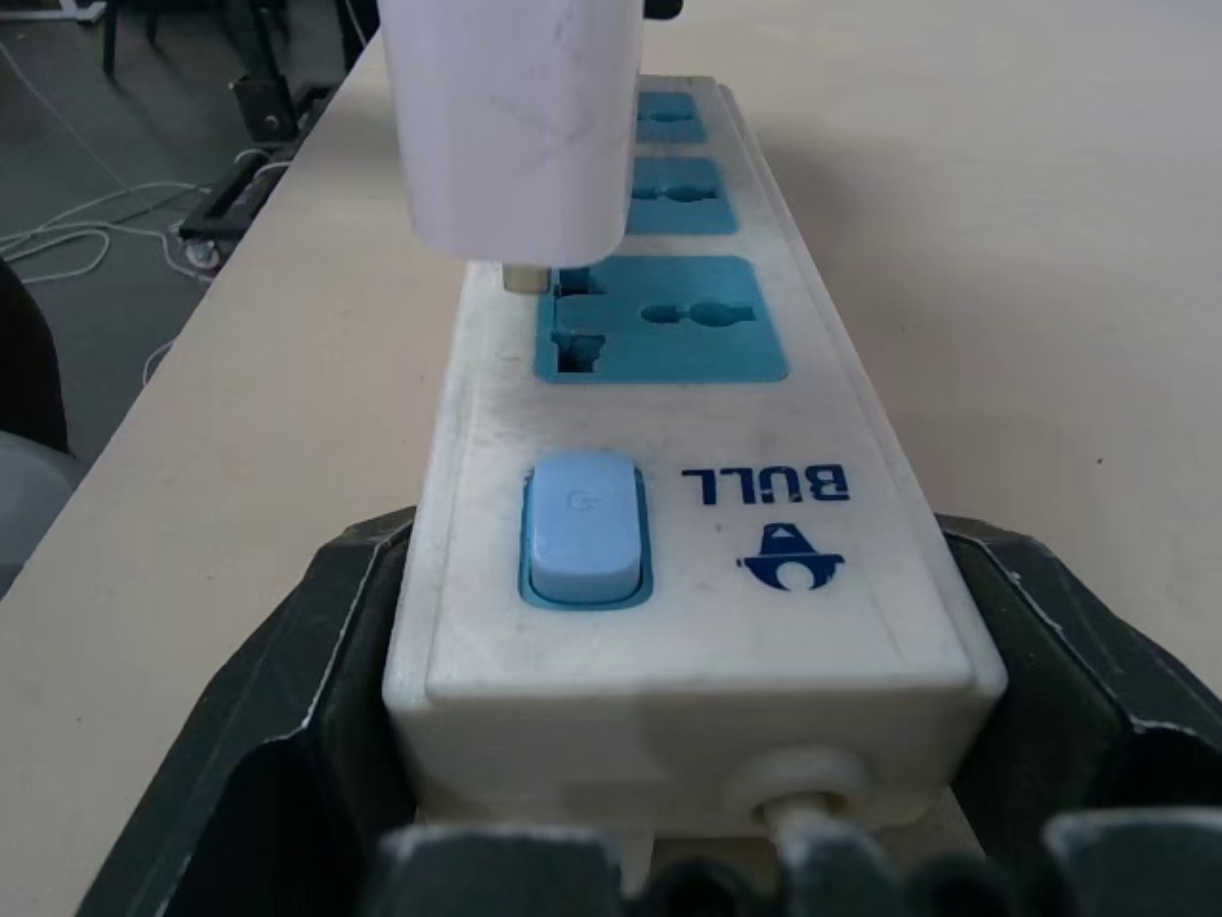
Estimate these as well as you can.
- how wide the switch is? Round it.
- approximately 1 centimetre
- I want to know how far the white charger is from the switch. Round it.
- approximately 4 centimetres
